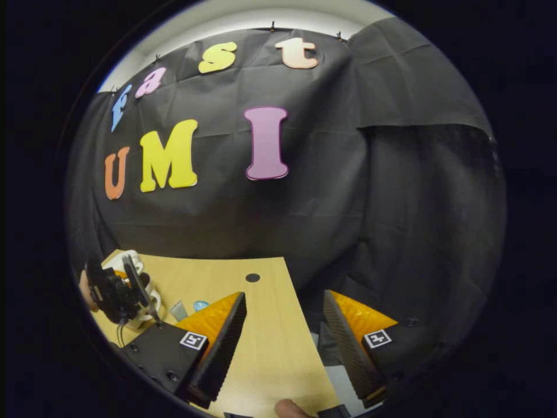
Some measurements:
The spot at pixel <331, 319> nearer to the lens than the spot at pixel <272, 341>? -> Yep
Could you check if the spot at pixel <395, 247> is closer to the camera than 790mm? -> Yep
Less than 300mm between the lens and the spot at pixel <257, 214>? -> Nope
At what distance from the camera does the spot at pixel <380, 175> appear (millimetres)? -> 626mm
